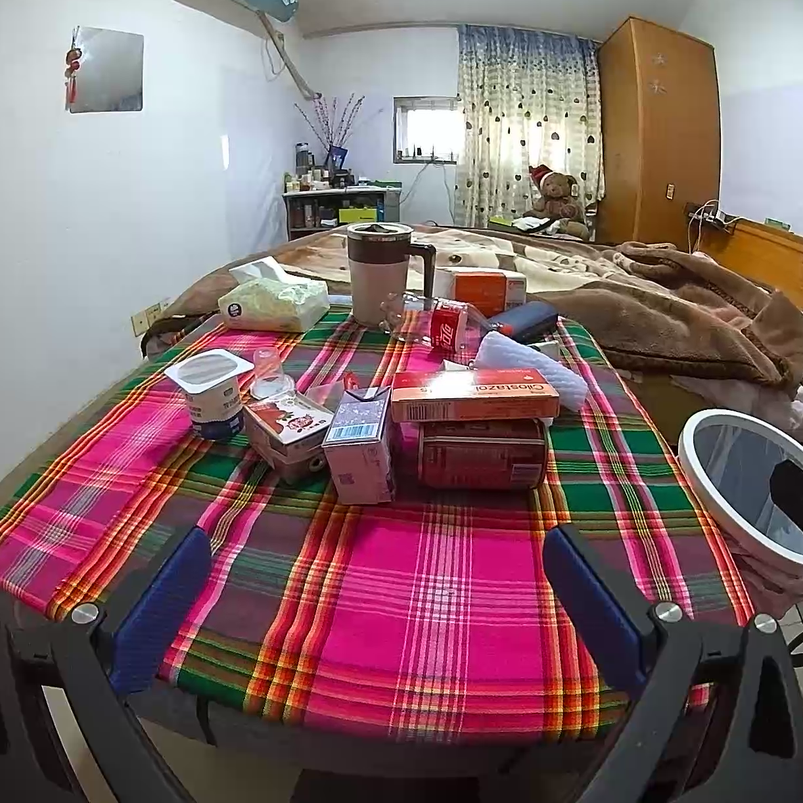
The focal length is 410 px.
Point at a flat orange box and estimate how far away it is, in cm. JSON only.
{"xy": [472, 395], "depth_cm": 25.1}
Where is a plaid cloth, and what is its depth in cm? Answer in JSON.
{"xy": [436, 580], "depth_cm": 21.0}
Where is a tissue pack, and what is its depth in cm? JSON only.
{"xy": [275, 299], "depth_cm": 51.0}
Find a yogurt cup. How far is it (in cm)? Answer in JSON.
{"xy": [213, 395], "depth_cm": 30.3}
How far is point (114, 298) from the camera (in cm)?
126.7
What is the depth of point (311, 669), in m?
0.163
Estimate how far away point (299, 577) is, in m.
0.212
